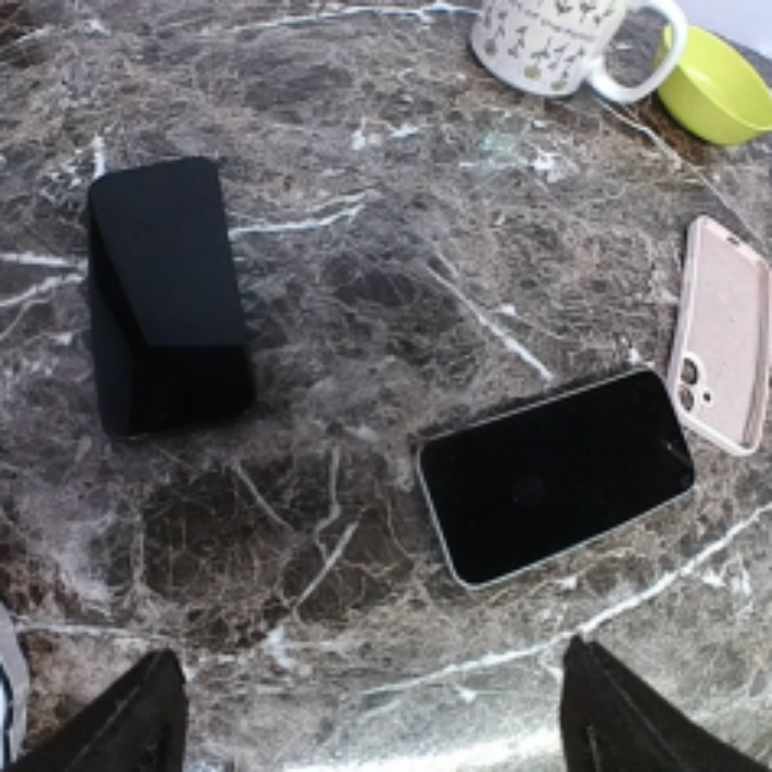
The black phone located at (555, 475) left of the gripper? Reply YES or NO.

NO

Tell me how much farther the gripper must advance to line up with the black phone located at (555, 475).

0.146 metres

